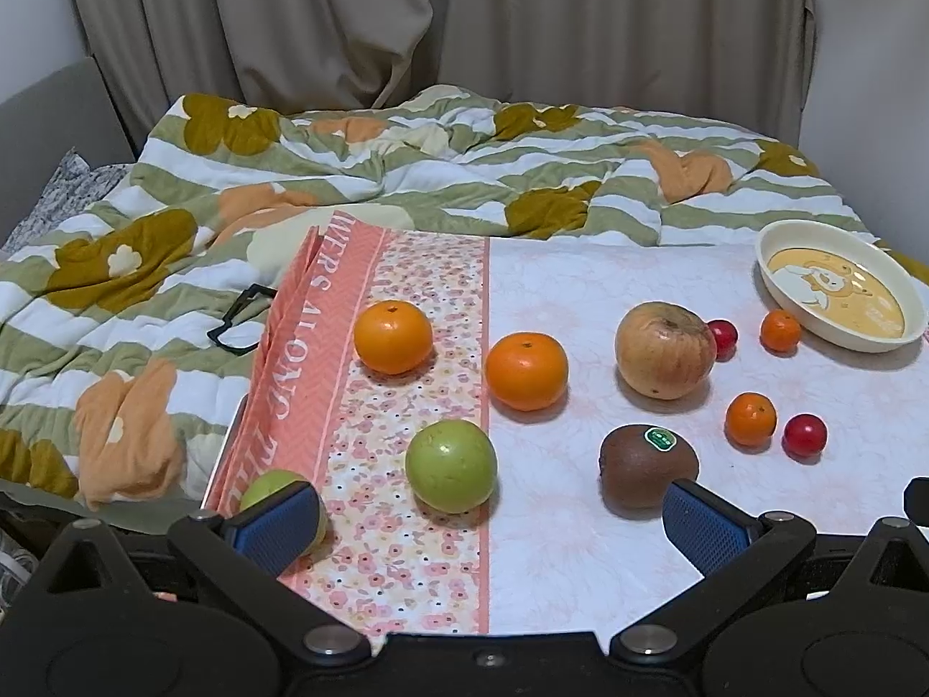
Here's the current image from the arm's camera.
<question>If the kiwi were pulled directly toward the green apple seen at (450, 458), would it move to the left or right in the image?</question>
<answer>Left</answer>
<question>The kiwi lands on which side, left or right, if the image is flipped side-to-side?</question>
<answer>Left</answer>
